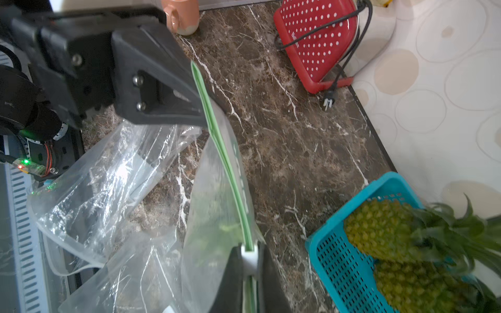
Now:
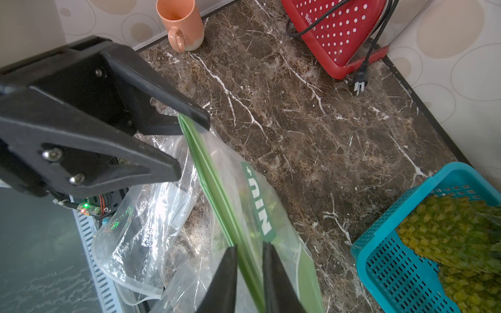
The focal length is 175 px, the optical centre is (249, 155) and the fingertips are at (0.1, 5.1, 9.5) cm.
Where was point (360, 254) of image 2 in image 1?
[311, 242]
